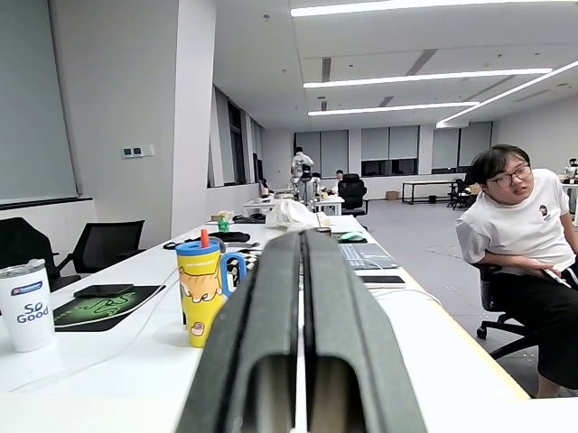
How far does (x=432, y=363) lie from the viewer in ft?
1.551

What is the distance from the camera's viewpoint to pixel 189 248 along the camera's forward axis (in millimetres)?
535

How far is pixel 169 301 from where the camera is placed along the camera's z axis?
76.9 centimetres

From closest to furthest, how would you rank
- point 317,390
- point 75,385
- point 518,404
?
point 317,390, point 518,404, point 75,385

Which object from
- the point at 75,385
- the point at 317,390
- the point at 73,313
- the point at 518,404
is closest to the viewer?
the point at 317,390

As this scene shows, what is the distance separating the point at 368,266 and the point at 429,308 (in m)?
0.310

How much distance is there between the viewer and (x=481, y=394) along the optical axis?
0.398 m

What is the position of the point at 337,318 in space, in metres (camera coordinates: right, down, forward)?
(0.010, 0.020, 0.061)

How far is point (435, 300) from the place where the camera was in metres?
0.696

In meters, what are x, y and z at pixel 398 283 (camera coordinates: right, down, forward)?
(0.304, 0.161, 0.801)

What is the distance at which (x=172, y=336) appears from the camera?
590 millimetres

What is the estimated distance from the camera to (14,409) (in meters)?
0.399

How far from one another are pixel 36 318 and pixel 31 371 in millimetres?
111

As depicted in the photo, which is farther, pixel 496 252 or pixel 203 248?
pixel 496 252

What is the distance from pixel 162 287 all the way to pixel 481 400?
84.9 cm

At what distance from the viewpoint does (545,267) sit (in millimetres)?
1102

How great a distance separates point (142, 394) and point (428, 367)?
1.522 ft

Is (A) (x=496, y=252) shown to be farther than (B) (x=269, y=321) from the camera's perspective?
Yes

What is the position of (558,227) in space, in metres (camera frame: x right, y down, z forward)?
(1.065, -0.003, 1.100)

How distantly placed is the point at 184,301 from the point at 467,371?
51.3cm

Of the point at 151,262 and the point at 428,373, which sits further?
the point at 151,262

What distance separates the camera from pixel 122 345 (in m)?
0.569
